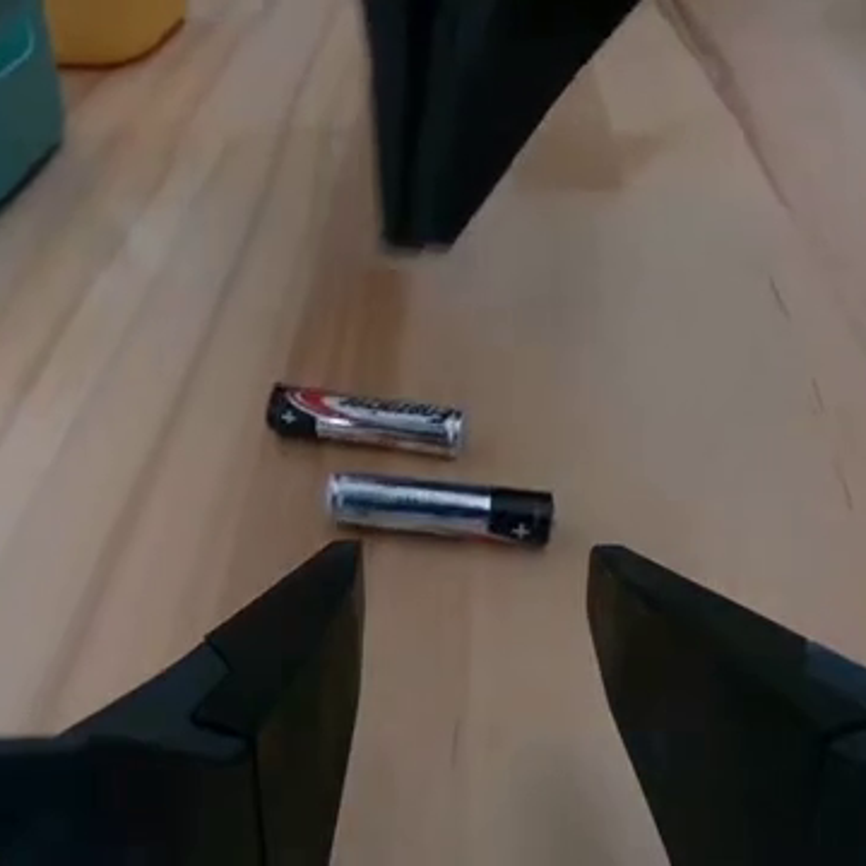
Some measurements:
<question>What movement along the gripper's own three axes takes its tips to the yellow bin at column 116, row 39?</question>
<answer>Left 134 millimeters, then up 104 millimeters, then forward 276 millimeters</answer>
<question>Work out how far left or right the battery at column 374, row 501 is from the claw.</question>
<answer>Left 16 millimeters</answer>
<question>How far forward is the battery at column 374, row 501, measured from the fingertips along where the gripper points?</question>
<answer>40 millimeters</answer>
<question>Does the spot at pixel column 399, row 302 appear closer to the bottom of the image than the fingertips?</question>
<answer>No</answer>
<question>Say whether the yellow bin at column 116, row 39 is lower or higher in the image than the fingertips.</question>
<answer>Higher</answer>
